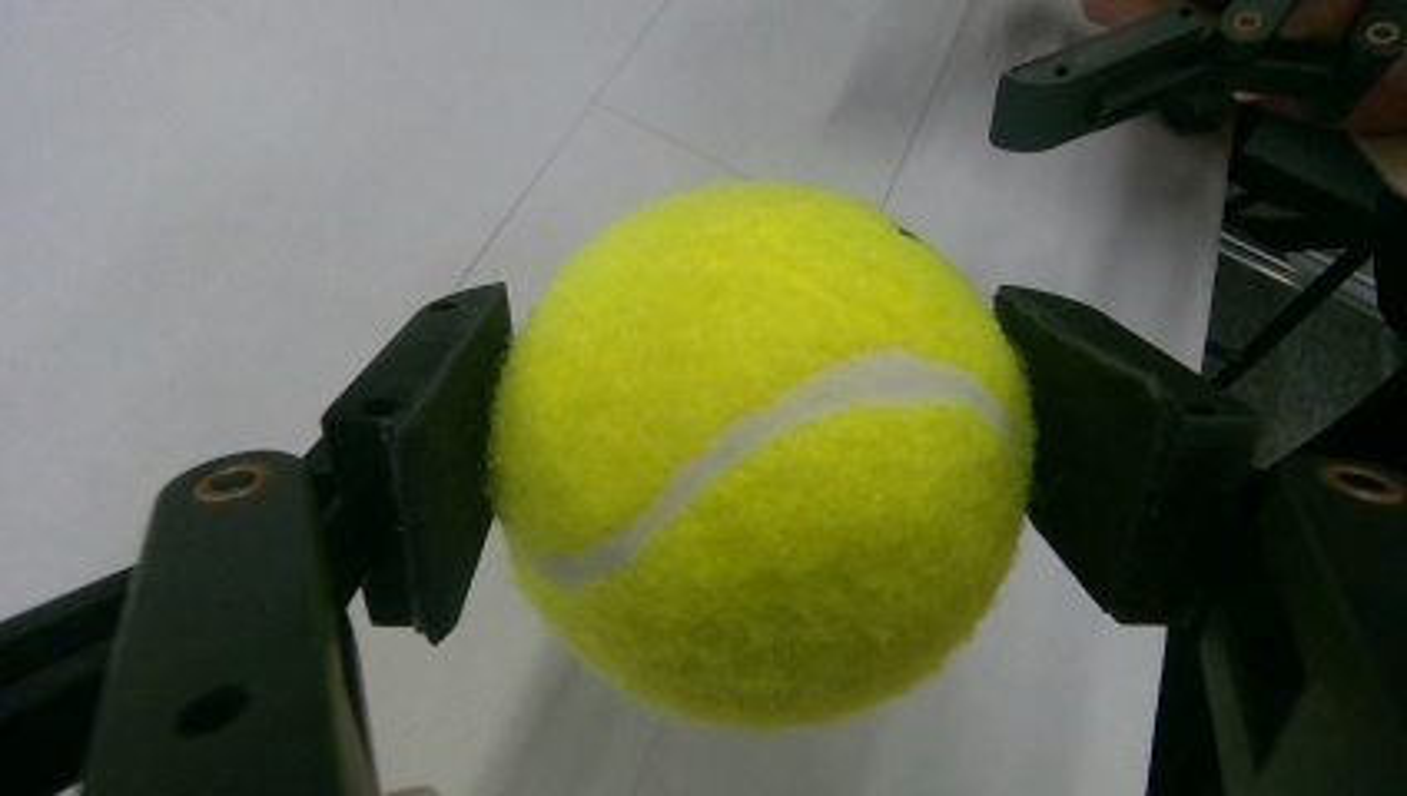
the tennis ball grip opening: 6.6 centimeters
